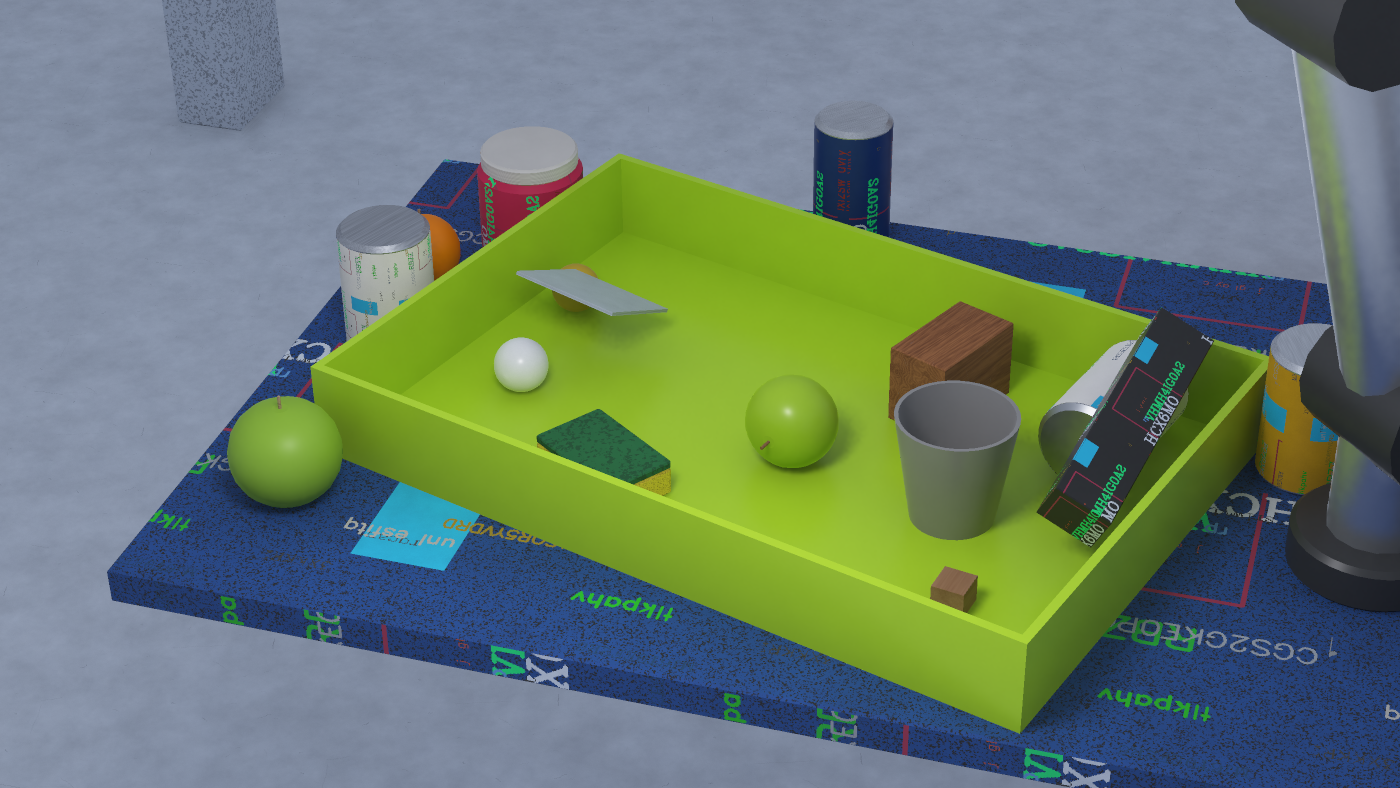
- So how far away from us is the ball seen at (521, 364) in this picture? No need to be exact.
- Approx. 2.0 meters
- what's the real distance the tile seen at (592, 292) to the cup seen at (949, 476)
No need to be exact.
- Approx. 0.4 meters
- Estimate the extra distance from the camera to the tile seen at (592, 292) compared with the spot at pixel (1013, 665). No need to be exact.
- Approx. 0.4 meters
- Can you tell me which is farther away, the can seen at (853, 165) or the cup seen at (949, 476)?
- The can
